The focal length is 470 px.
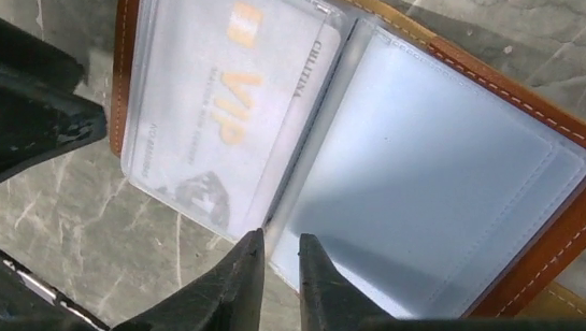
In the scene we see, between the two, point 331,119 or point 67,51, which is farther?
point 67,51

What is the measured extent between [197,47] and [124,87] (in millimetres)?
48

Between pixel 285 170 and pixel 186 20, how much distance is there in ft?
0.177

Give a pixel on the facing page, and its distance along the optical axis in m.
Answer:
(430, 181), 0.127 m

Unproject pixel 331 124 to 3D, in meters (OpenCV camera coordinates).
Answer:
(0.011, -0.012, 0.137)

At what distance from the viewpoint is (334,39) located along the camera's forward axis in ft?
0.406

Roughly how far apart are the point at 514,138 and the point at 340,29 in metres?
0.052

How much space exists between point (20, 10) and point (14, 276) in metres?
0.191

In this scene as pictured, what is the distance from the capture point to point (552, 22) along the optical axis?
0.110 meters

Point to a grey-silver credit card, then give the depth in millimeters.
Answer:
(226, 116), 149 millimeters

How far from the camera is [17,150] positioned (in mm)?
149

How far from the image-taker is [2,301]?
1.095ft

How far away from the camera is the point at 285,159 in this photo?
0.146 metres

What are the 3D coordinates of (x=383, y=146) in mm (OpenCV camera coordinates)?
(25, -5, 131)

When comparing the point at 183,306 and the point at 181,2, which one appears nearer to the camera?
the point at 183,306

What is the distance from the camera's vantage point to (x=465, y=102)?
0.385ft

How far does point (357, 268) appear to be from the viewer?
0.147 meters

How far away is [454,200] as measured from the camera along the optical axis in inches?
4.95

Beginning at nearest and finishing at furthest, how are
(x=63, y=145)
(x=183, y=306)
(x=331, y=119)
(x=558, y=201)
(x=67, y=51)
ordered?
1. (x=183, y=306)
2. (x=558, y=201)
3. (x=331, y=119)
4. (x=63, y=145)
5. (x=67, y=51)
